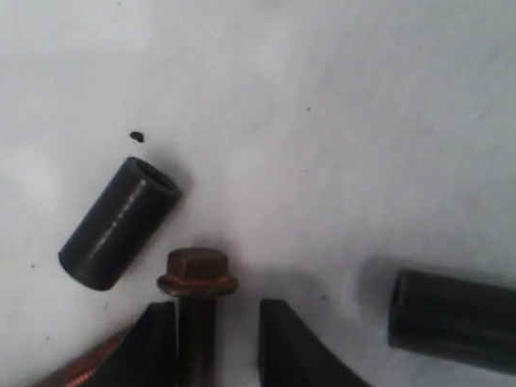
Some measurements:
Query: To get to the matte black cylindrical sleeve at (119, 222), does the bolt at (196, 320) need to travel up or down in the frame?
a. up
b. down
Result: a. up
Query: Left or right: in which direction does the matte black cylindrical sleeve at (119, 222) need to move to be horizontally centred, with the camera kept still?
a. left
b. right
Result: b. right
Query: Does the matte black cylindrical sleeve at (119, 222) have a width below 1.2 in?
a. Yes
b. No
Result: a. Yes
